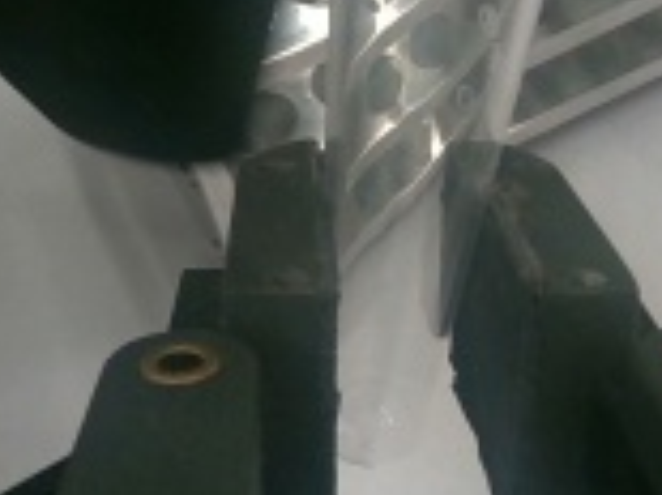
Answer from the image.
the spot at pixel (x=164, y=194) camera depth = 10.0 in
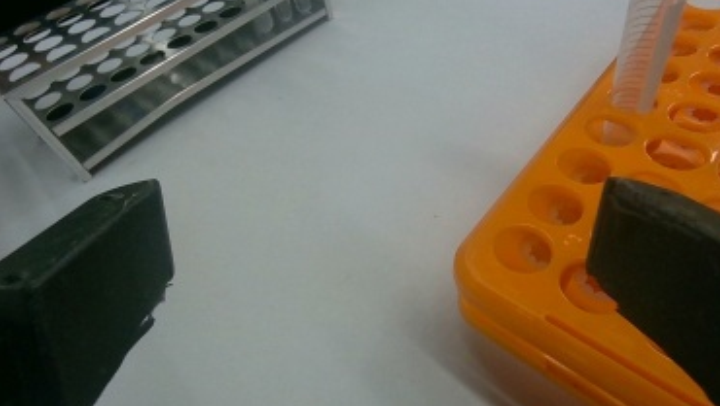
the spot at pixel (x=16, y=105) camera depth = 9.2 in
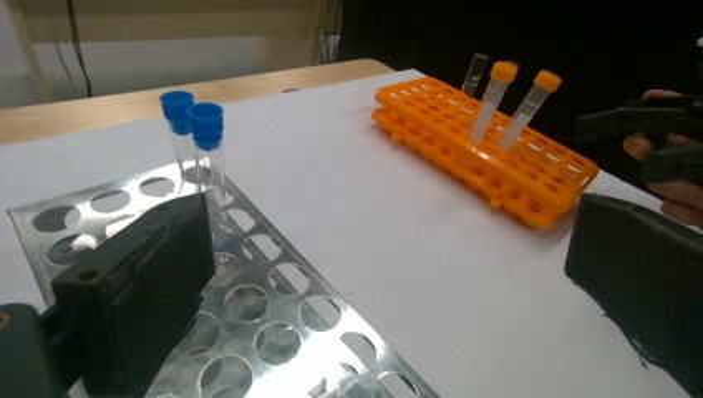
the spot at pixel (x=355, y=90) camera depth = 21.1 in
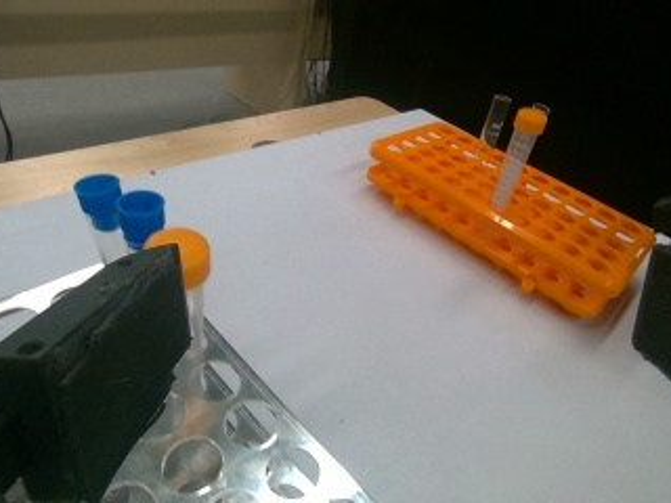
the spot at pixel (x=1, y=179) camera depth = 16.1 in
